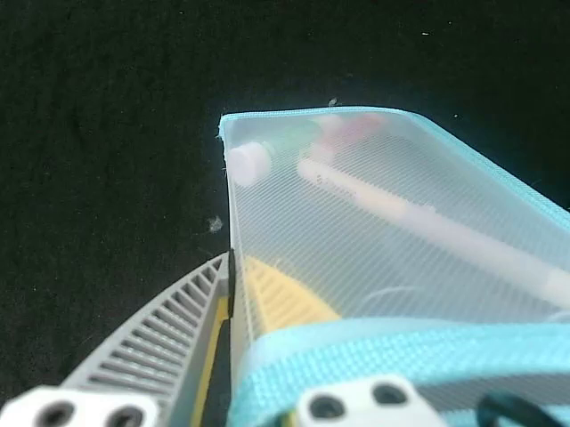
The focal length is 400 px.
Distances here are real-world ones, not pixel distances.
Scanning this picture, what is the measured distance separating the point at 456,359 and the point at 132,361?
69 millimetres

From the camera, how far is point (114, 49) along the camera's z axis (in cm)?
26.0

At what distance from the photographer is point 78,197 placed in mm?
255

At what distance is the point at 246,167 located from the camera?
23.6cm

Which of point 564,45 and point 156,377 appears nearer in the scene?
point 156,377

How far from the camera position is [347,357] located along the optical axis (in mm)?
85

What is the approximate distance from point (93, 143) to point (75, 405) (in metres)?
0.218

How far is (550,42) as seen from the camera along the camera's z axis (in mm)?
270

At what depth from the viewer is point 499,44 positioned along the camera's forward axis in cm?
27.0

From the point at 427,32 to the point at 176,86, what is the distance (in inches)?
6.65

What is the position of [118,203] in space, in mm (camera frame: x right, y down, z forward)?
(-98, -3, 255)

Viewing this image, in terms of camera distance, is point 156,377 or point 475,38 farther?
point 475,38

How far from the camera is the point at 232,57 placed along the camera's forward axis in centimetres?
26.4

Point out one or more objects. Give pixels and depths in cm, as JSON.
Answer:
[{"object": "white cap", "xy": [248, 163], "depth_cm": 23.7}]

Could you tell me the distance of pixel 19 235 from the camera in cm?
25.3

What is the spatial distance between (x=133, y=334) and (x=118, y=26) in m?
0.231

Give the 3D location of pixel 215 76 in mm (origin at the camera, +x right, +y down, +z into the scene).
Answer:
(-38, -86, 262)
